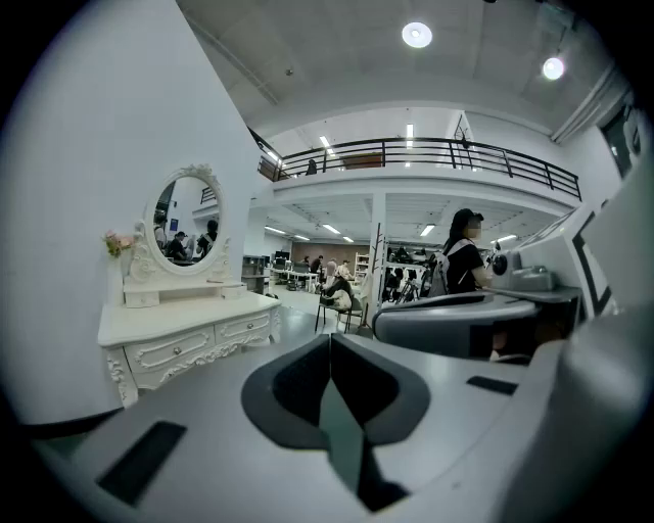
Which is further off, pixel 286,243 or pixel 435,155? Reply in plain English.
Pixel 286,243 is deeper.
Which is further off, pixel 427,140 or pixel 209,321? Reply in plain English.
Pixel 427,140 is deeper.
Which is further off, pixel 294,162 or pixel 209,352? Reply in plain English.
Pixel 294,162 is deeper.
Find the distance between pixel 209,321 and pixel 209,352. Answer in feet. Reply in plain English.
I get 0.5 ft.
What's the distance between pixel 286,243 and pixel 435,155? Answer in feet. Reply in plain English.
That's roughly 16.4 ft.
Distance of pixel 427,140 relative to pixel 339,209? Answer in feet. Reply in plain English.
That's roughly 8.6 ft.
